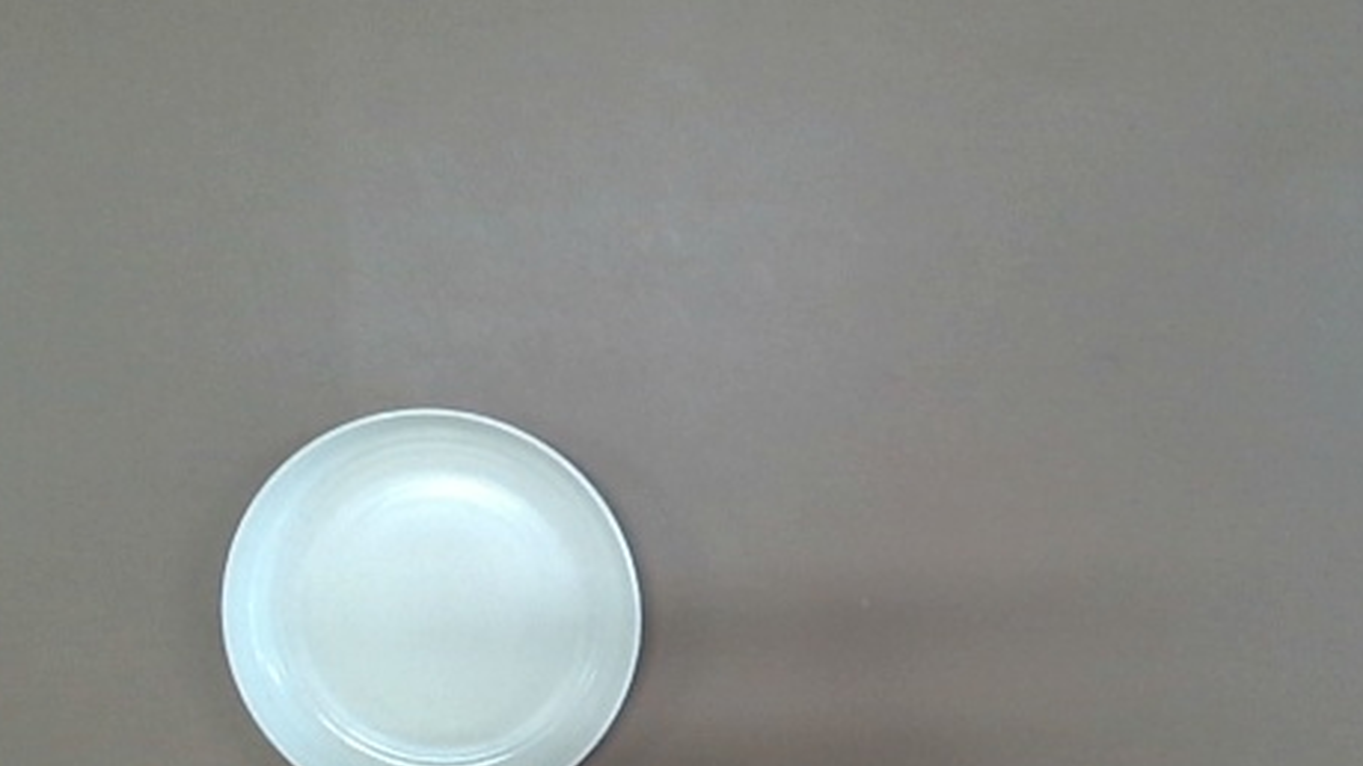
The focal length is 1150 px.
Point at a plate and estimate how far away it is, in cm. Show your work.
Location: (435, 592)
Edges: (224, 614), (639, 614)
Size in the image = 639 - 224 = 415 px
Physical size ~ 19.7 cm
Distance from the camera = focal length * physical size / size in the image = 1150 * 19.7 / 415 = 54.6 cm
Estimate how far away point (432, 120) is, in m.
0.537
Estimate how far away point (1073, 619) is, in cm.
56.8
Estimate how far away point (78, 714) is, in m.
0.574
